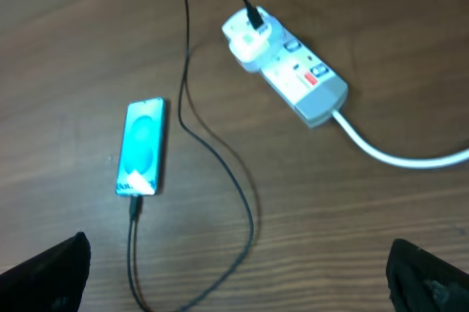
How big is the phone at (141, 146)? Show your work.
True span ≈ 14.6 cm
Edge pixels: (136, 195), (146, 100)
Span in the image = √((146 − 136)² + (195 − 100)²) = 96 px
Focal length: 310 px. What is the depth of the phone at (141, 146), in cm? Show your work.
Distance from the camera = focal length × true span ÷ span in the image = 310 × 14.6 ÷ 96 = 47.1 cm
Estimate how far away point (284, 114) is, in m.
0.401
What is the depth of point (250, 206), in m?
0.373
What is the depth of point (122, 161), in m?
0.451
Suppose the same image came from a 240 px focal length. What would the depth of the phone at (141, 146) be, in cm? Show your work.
Distance from the camera = focal length × true span ÷ span in the image = 240 × 14.6 ÷ 96 = 36.5 cm
